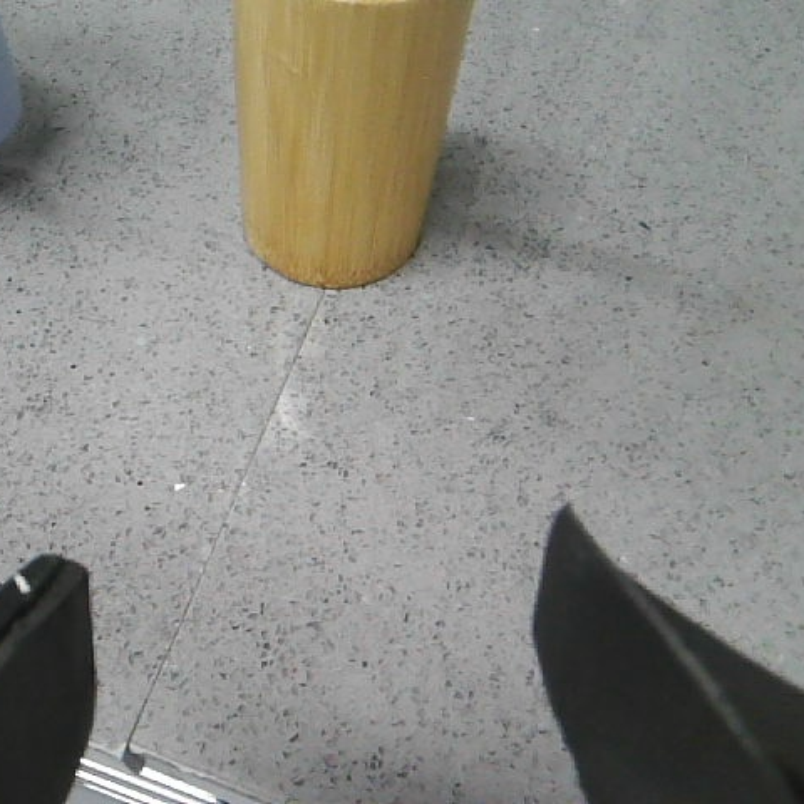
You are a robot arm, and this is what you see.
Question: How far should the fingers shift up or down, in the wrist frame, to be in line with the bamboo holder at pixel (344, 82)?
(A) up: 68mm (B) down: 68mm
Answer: A

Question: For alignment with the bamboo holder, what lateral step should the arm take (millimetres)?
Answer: right: 12mm

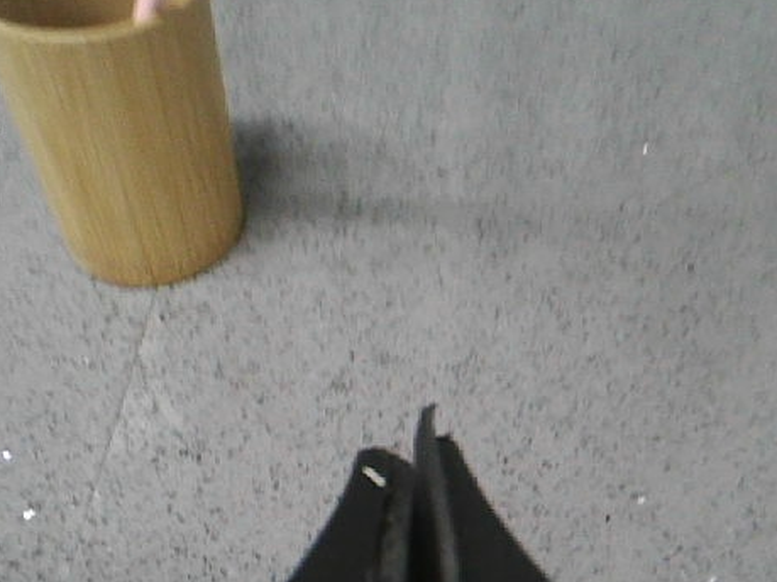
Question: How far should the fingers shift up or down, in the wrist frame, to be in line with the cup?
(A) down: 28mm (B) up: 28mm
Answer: B

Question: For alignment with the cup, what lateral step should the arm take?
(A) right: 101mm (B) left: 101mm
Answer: B

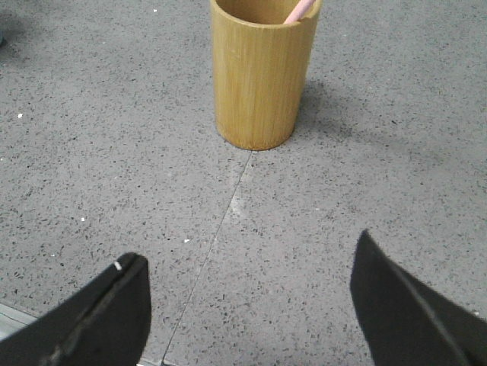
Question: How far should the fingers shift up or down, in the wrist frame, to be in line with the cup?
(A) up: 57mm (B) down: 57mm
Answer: A

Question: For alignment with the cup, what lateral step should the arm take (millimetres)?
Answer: right: 10mm

